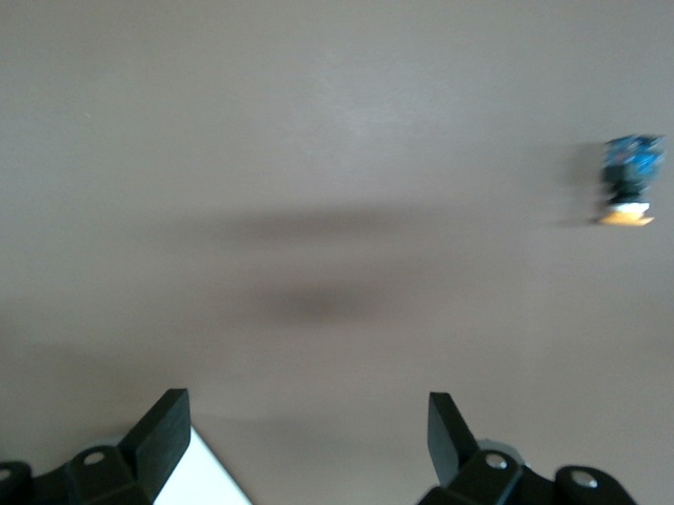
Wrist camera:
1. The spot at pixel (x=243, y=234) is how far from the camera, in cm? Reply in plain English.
The spot at pixel (x=243, y=234) sits 41.5 centimetres from the camera.
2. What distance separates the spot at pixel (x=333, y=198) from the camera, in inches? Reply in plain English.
From where the picture was taken, the spot at pixel (x=333, y=198) is about 16.0 inches away.
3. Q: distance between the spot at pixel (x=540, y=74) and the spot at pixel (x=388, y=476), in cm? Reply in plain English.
The spot at pixel (x=540, y=74) and the spot at pixel (x=388, y=476) are 45.9 centimetres apart.
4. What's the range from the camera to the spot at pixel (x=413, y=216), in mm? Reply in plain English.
Relative to the camera, the spot at pixel (x=413, y=216) sits at a depth of 408 millimetres.
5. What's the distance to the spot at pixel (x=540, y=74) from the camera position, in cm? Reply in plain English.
The spot at pixel (x=540, y=74) has a depth from the camera of 37.7 centimetres.
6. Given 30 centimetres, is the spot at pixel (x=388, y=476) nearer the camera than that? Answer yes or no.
no
